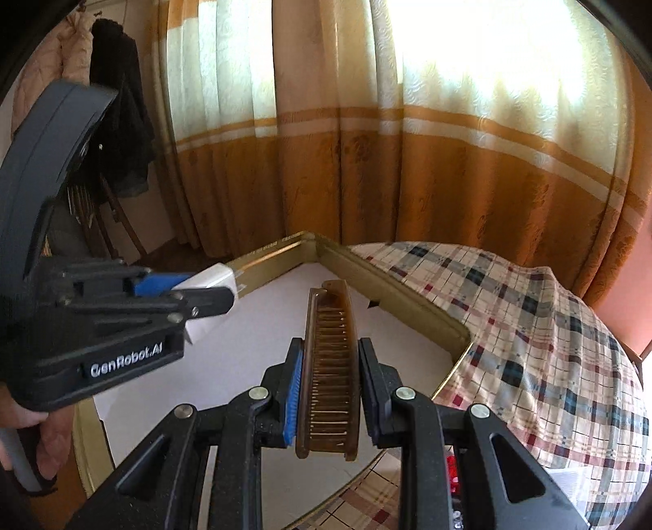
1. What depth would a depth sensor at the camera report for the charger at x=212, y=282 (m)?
About 0.147 meters
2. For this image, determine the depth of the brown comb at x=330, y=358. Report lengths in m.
About 0.108 meters
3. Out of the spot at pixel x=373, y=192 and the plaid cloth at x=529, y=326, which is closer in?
The plaid cloth at x=529, y=326
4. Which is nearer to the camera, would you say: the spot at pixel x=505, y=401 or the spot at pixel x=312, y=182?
The spot at pixel x=505, y=401
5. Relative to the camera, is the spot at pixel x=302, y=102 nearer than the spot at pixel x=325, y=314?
No
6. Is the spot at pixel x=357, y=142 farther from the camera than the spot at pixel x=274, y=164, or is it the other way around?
The spot at pixel x=274, y=164
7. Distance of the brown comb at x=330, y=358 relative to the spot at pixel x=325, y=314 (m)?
About 0.029 meters
